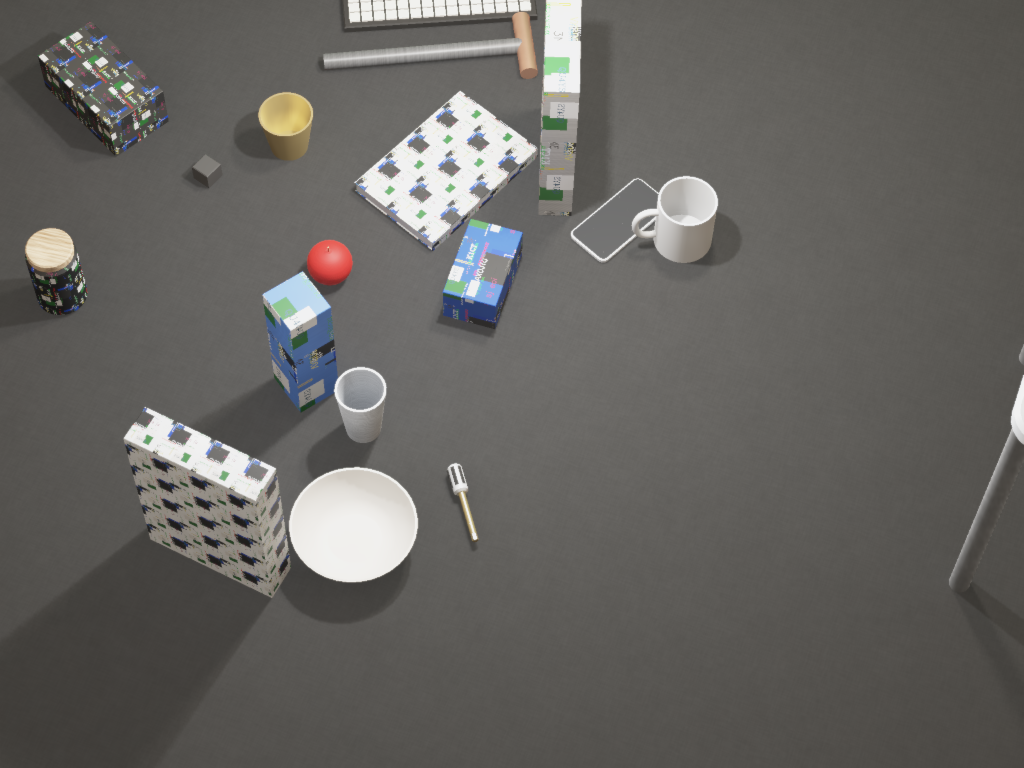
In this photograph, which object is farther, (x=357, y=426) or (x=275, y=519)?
(x=357, y=426)

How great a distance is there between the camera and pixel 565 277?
3372 mm

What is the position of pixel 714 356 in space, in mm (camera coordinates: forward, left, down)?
(3308, -290, -39)

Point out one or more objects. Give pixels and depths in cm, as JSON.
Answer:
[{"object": "cup", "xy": [361, 403], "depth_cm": 322.9}, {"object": "screwdriver", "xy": [460, 491], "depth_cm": 317.3}]

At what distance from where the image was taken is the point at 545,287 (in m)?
3.362

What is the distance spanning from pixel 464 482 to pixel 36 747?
670 millimetres

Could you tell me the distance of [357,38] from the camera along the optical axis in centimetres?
358.8

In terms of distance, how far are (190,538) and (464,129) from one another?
79.7cm

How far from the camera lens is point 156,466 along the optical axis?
2924 mm

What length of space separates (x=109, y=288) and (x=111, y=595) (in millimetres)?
490

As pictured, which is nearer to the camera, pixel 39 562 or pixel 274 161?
pixel 39 562

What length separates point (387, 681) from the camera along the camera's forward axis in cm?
304.8

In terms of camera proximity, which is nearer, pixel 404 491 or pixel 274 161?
pixel 404 491

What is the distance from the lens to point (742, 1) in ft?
11.931

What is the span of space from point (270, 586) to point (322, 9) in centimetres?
101.1

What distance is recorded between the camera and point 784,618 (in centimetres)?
310.3

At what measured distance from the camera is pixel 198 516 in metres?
2.994

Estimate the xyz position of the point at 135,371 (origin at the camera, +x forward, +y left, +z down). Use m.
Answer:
(3.281, 0.534, -0.018)
